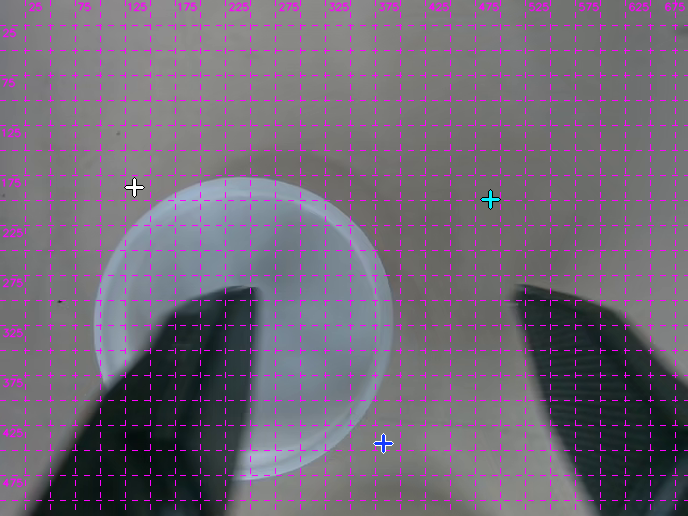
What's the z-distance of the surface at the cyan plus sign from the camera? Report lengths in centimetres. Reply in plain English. Close to 10.6 centimetres.
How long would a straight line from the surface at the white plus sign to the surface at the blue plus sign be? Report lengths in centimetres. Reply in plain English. It comes to 9.1 centimetres.
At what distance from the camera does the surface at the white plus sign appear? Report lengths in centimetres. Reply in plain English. Close to 10.9 centimetres.
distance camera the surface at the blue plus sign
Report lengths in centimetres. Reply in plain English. Its depth is about 10.5 centimetres.
